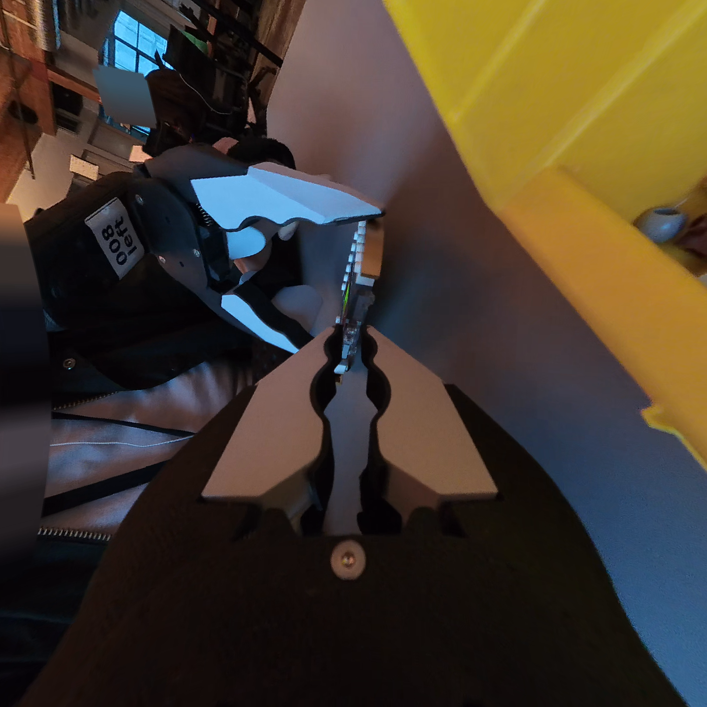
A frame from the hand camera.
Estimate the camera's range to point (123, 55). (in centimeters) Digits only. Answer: 458.2
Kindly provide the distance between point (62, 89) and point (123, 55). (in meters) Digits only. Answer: 1.173
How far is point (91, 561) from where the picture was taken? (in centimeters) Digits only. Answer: 25.2
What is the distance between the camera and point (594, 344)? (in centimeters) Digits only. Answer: 10.0
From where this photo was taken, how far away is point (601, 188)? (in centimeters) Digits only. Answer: 8.0
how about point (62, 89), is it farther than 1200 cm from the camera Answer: no
